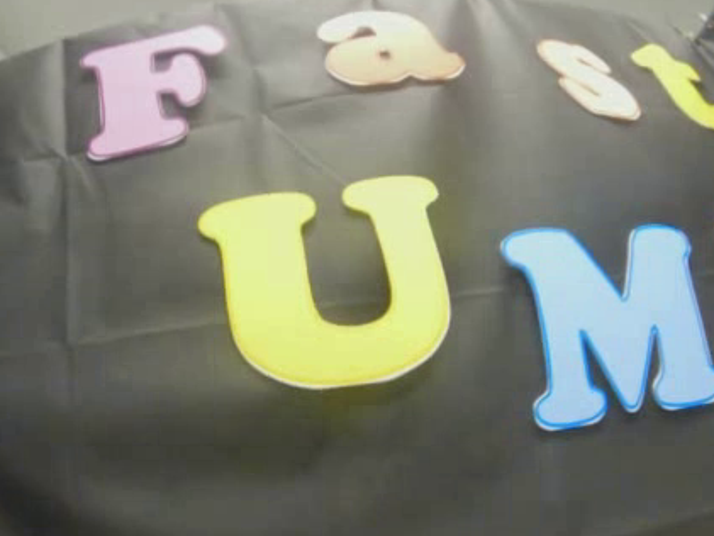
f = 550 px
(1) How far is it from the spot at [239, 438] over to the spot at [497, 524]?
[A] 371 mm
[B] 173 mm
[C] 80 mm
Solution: A
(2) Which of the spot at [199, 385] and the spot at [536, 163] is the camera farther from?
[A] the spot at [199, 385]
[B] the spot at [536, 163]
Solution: B
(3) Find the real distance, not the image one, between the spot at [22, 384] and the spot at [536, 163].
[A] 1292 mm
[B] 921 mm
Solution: B
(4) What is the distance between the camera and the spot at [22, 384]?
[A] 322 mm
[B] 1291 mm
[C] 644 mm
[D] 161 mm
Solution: C
